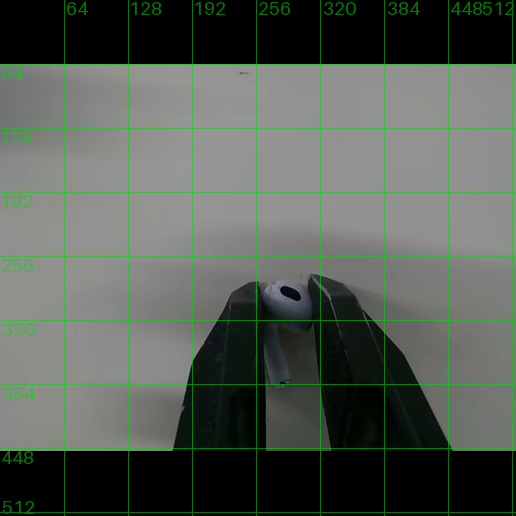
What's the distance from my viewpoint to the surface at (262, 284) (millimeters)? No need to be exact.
~105 millimetres
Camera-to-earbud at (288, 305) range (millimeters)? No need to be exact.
~88 millimetres
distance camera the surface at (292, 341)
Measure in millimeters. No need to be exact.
~98 millimetres
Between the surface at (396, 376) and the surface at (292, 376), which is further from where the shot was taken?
the surface at (292, 376)
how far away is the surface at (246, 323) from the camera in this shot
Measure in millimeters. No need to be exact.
~71 millimetres
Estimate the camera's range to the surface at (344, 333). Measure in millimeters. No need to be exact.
~67 millimetres
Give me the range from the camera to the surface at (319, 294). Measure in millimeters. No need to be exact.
~84 millimetres
